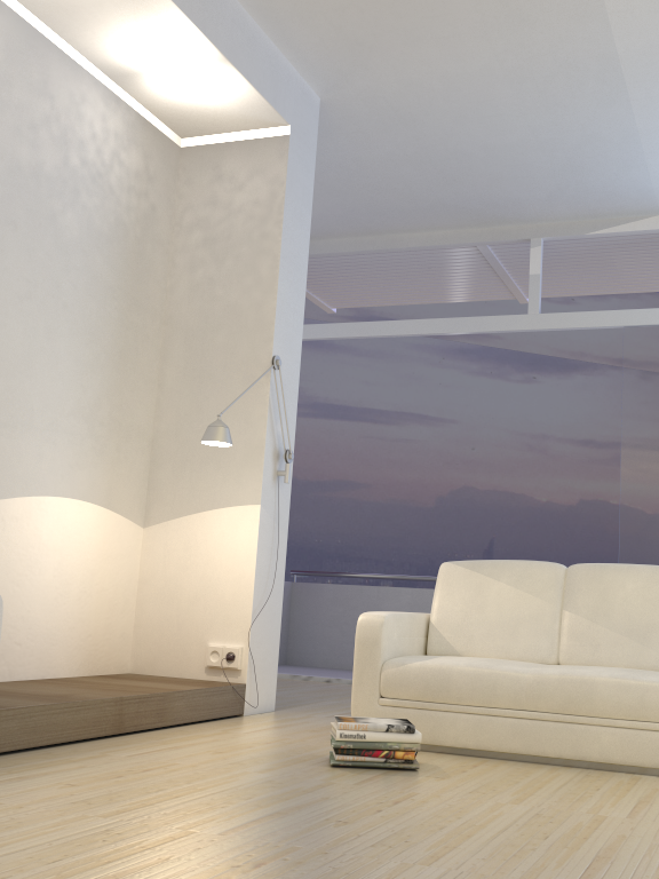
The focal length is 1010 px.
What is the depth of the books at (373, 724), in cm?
387.2
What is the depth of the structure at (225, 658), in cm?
526.9
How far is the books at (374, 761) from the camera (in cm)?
385.1
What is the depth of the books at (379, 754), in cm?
385.6
